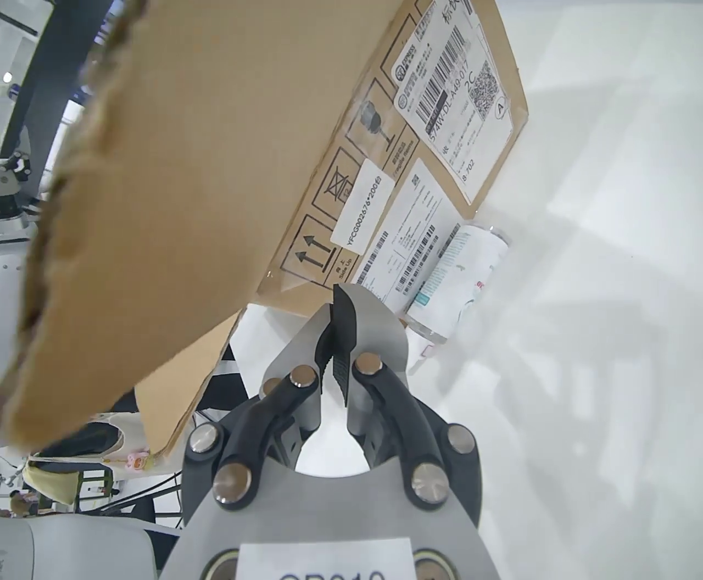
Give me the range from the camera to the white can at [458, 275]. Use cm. 21.1 centimeters
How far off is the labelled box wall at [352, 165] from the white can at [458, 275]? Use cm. 12.2 centimeters
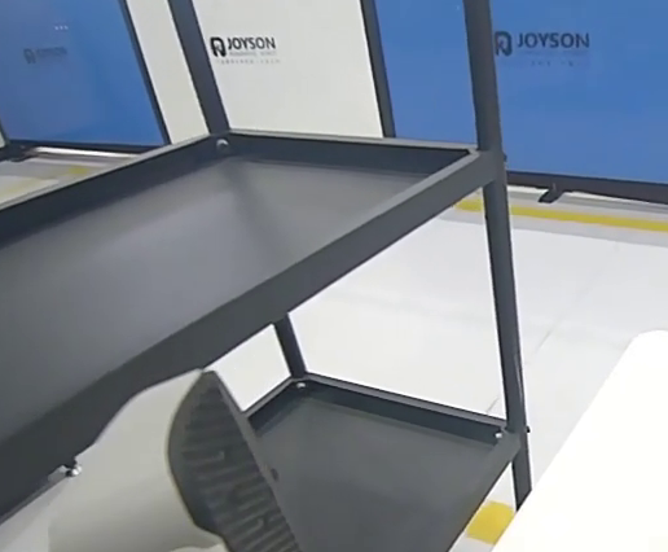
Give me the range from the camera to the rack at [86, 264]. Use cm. 50.6 centimeters
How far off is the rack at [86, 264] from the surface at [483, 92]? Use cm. 34.6 centimeters
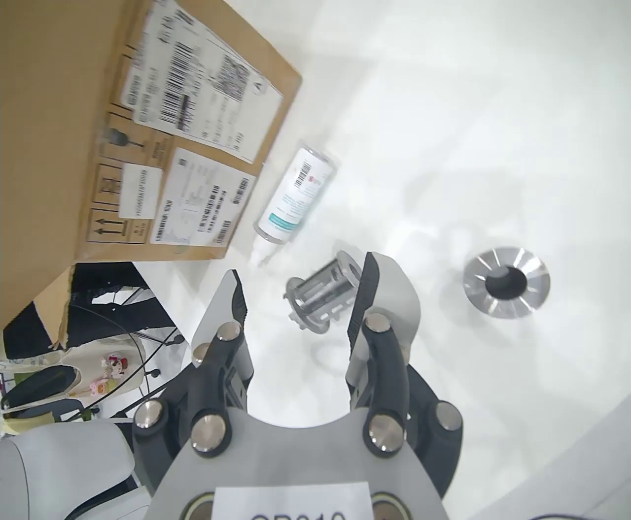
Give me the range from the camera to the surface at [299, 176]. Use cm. 22.3 centimeters
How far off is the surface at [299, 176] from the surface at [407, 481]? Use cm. 21.6 centimeters
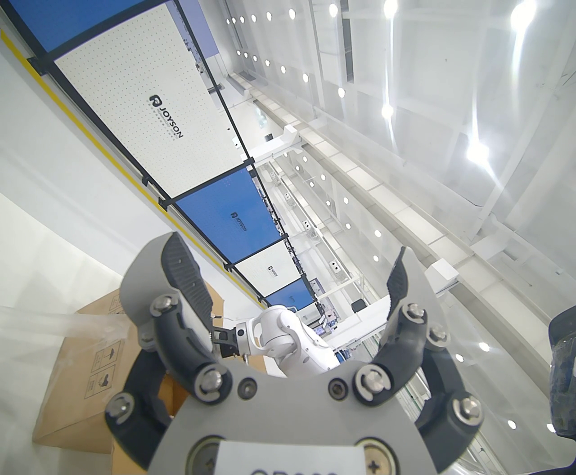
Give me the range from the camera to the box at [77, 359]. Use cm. 30.8 centimeters
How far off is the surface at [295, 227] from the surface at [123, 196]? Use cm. 586.9 centimeters
